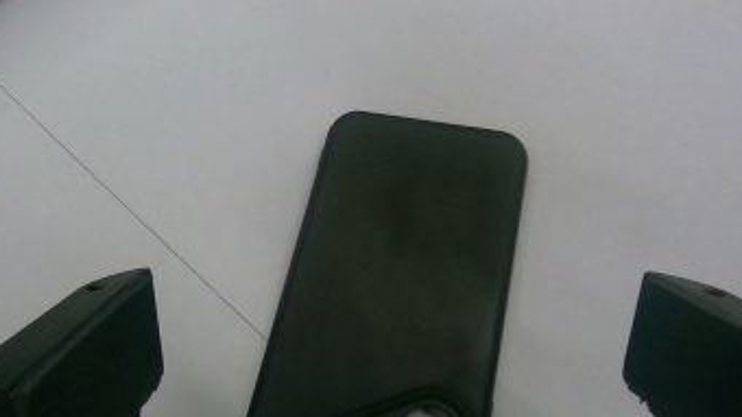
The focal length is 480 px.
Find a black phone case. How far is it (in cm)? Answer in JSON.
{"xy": [383, 343], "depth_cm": 16.2}
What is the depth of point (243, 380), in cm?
17.2
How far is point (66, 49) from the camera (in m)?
0.232
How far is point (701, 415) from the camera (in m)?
0.077
